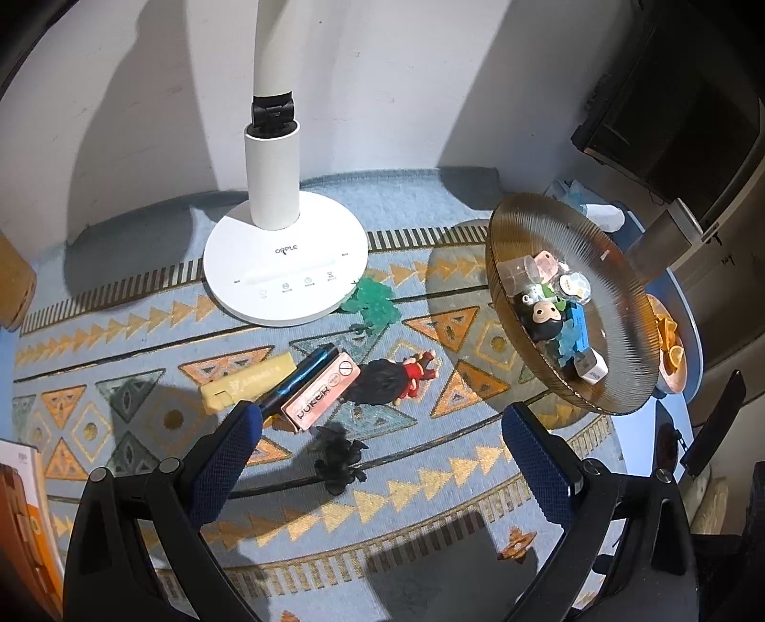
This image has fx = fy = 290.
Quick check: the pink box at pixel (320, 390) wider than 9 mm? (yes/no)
yes
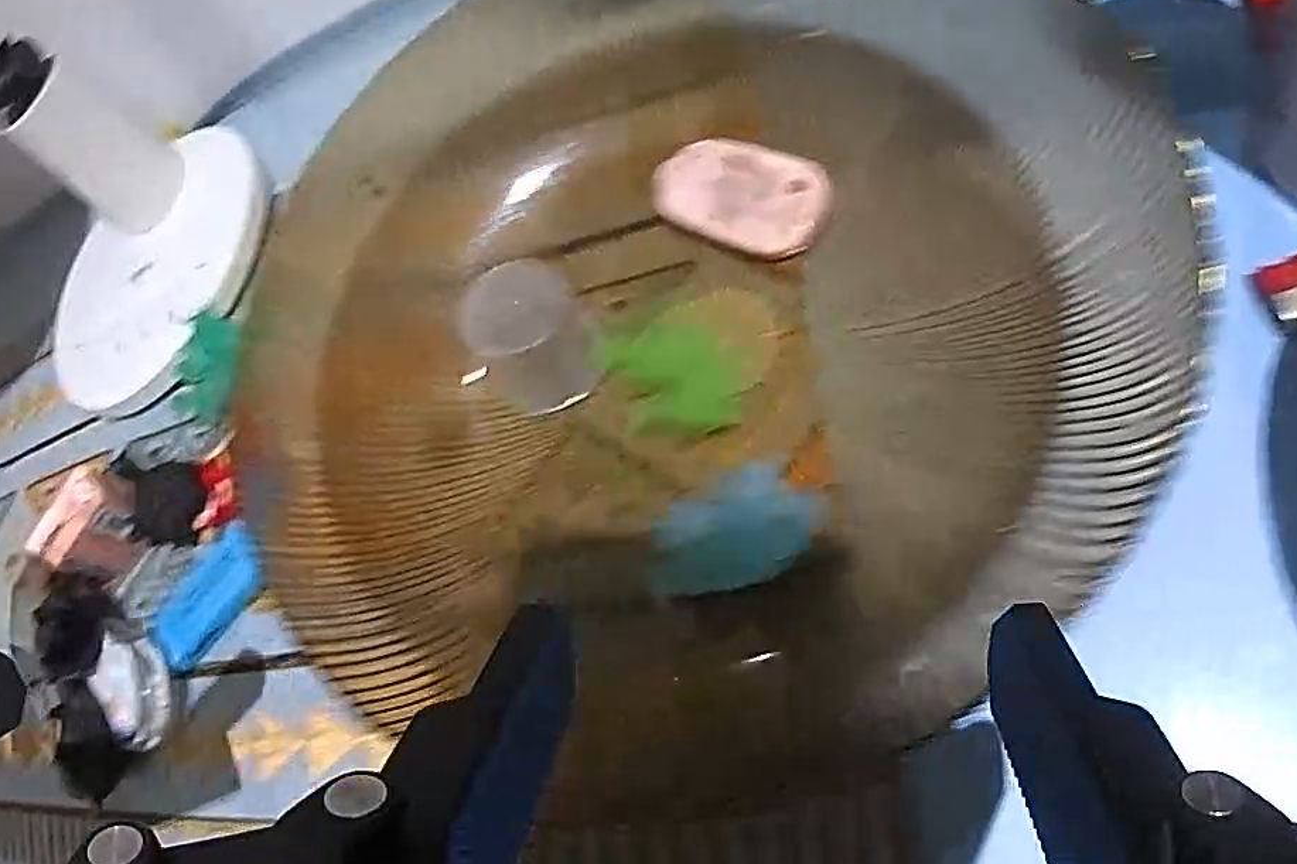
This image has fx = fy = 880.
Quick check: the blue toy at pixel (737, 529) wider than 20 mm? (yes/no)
yes
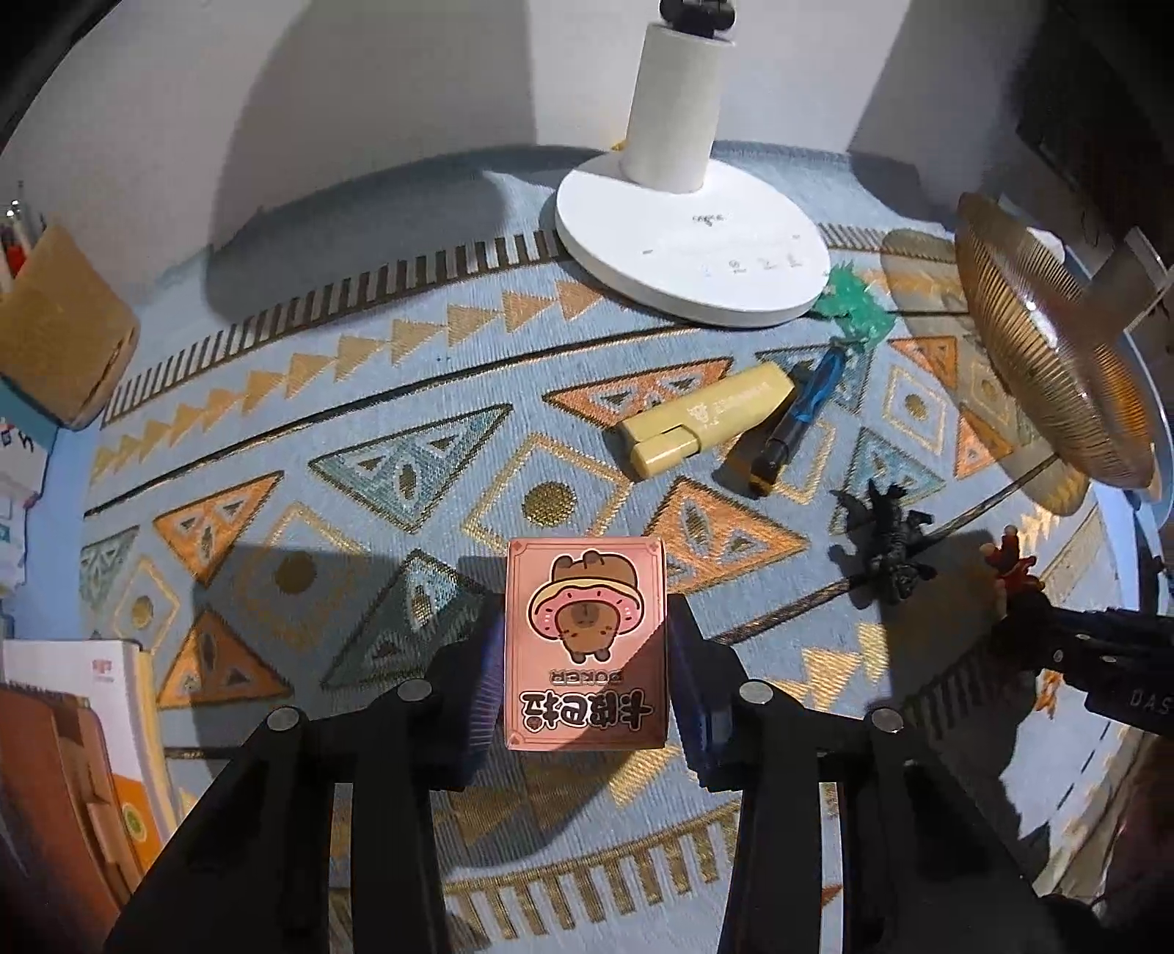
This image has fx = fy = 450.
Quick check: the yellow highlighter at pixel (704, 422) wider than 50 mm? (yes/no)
no
